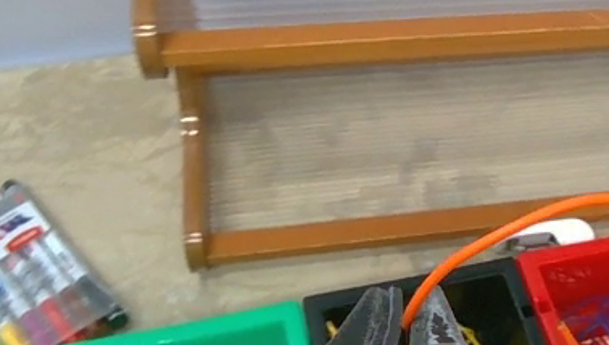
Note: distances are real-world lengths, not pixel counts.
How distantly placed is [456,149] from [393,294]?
1.329 ft

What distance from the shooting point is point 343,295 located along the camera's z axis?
0.370 m

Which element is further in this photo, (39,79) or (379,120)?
(39,79)

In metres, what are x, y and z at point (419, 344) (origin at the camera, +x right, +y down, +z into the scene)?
(0.018, 0.026, 0.104)

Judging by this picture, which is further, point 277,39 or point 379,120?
point 379,120

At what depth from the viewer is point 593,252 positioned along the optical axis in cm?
37.7

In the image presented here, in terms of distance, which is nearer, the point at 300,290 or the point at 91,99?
the point at 300,290

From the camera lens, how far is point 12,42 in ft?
1.932

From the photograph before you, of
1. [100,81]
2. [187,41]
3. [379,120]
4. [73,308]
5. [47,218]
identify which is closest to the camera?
[187,41]

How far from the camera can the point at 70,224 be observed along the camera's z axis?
0.503m

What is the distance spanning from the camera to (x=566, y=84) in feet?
1.831

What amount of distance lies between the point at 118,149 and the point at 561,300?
13.10 inches

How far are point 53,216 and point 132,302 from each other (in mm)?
89

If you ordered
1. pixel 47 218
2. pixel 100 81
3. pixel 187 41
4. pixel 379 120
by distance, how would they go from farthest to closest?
pixel 100 81
pixel 379 120
pixel 47 218
pixel 187 41

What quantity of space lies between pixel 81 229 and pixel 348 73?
0.231 meters

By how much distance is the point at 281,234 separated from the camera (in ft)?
1.513

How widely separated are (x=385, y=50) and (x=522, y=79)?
0.229 m

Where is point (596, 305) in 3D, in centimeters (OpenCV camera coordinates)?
(18.6, 8.5, 41.5)

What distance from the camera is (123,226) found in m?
0.500

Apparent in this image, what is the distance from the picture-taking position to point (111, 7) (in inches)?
22.51

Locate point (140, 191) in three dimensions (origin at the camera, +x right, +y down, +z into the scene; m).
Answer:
(-0.110, 0.013, 0.516)

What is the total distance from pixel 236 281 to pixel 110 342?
0.118 meters

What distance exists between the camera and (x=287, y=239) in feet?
1.503
